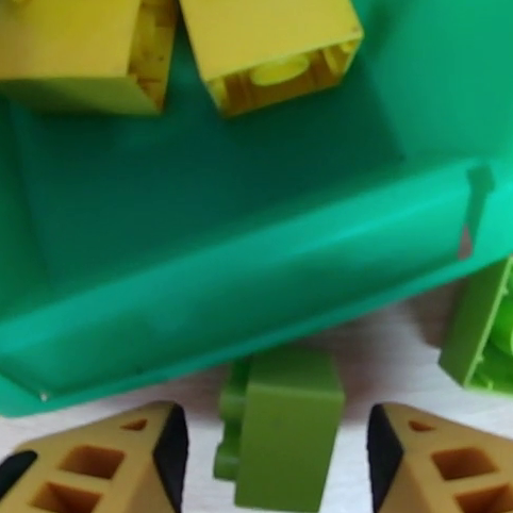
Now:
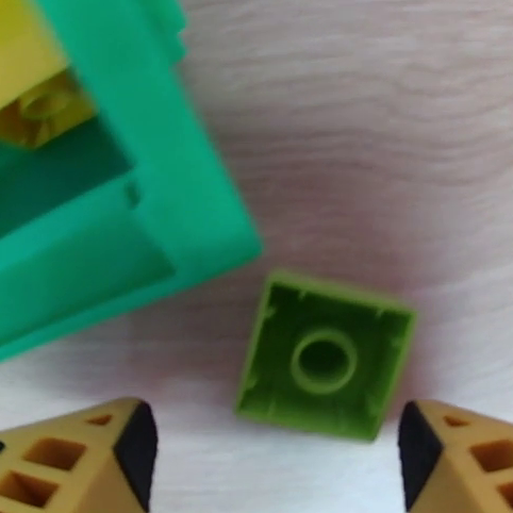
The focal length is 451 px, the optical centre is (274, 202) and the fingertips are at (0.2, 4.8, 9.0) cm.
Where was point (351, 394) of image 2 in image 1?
out of view
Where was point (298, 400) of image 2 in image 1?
[503, 371]
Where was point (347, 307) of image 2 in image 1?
out of view
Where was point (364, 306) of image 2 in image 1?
out of view
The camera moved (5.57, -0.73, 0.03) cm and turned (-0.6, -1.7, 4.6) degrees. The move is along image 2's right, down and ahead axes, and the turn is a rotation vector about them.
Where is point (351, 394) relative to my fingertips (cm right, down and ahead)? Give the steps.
Match in image 1: out of view, so can't triangulate
Depth ≈ 9.3 cm
Right of the camera ≈ 1.7 cm
Down from the camera ≈ 4.3 cm
From the fingertips = (right, down, depth) - fingertips = (1.7, 4.3, 9.3) - (0.2, 4.8, 9.0) = (1.5, -0.5, 0.3) cm
Would closing now pinch that exact spot? yes
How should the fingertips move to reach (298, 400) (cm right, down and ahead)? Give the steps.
Match in image 1: (503, 371)
Lens distortion: too large to triangulate
Depth ≈ 9.1 cm
Right of the camera ≈ 0.5 cm
Down from the camera ≈ 4.3 cm
From the fingertips = (right, down, depth) - fingertips = (0.5, 4.3, 9.1) - (0.2, 4.8, 9.0) = (0.3, -0.5, 0.1) cm
Would closing now pinch that exact spot? yes
